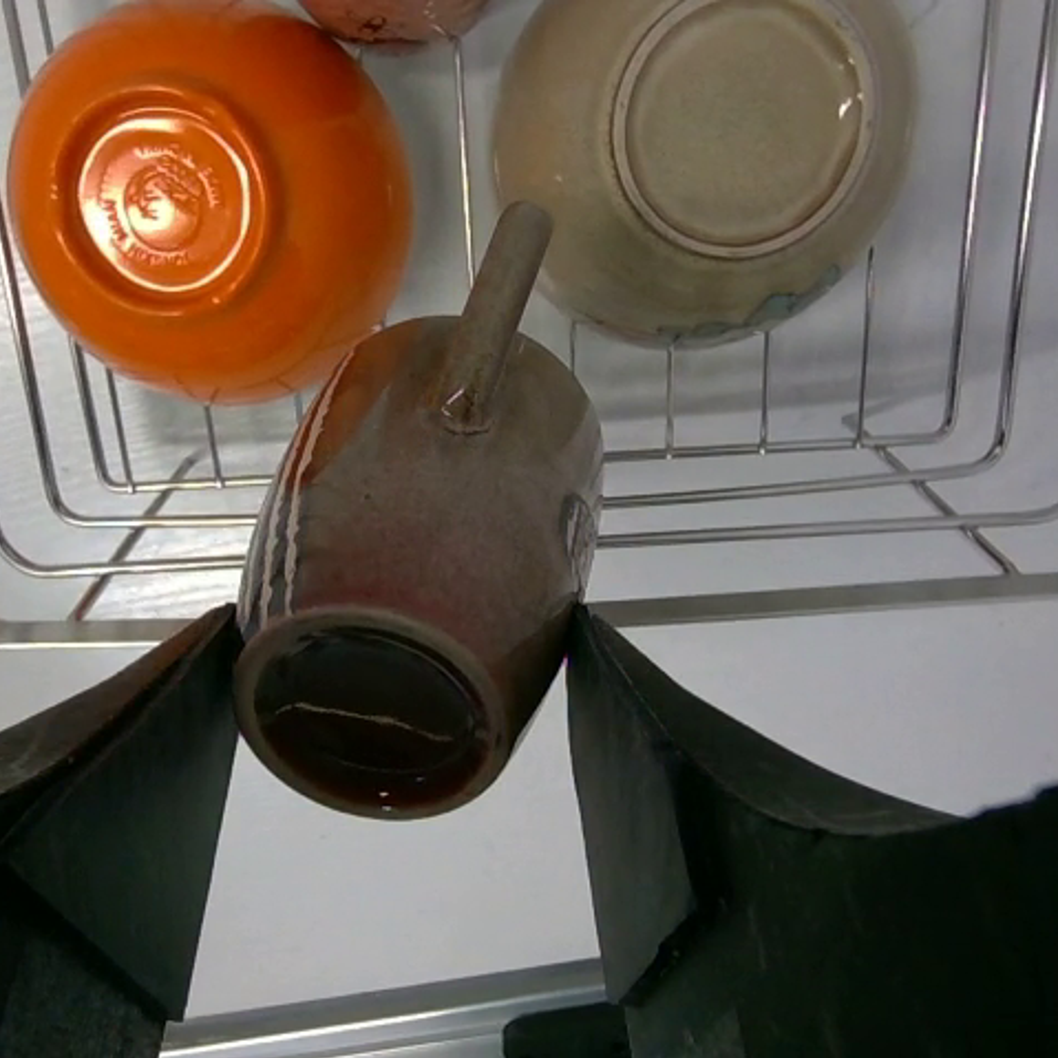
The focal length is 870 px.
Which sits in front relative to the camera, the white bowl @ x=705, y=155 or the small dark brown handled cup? The small dark brown handled cup is the nearer one.
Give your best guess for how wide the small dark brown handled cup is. Roughly 2.2 in.
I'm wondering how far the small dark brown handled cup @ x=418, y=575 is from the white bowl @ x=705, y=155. That's roughly 5.3 in.
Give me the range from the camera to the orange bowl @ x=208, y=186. I'd say 8.2 in.
